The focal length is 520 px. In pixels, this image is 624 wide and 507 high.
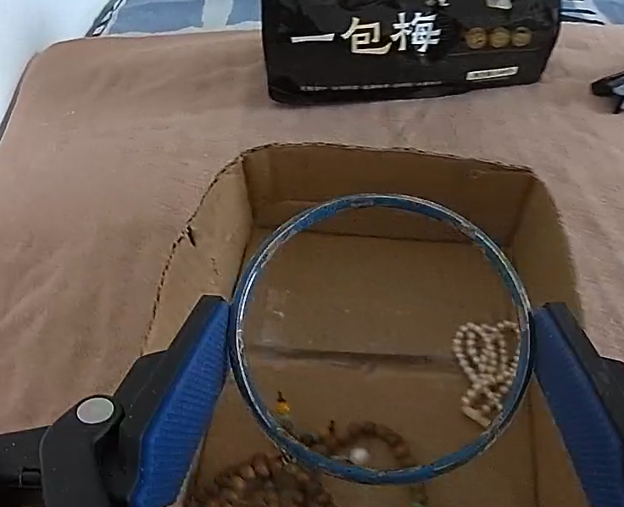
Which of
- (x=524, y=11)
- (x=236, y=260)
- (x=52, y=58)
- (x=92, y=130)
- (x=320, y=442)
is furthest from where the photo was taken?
(x=52, y=58)

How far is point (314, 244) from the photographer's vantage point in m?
0.298

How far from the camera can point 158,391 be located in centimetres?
8.6

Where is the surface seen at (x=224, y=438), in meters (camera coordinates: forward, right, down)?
(0.232, -0.042, 0.087)

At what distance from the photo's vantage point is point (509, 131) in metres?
0.359

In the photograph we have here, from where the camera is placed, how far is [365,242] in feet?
0.976

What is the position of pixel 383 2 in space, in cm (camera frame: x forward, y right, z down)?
(33.2, 4.8, -17.4)

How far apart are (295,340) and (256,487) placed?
78mm

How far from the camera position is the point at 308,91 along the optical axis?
375 millimetres

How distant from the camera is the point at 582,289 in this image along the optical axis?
0.273m

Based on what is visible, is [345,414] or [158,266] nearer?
[345,414]

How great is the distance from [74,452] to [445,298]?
0.227m

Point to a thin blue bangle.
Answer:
(377,231)

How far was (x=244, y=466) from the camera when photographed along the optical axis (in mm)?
216

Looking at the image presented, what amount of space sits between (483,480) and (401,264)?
0.416 feet

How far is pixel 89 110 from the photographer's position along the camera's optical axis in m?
0.392

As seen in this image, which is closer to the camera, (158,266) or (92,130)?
(158,266)

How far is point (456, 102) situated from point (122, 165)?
25.6 cm
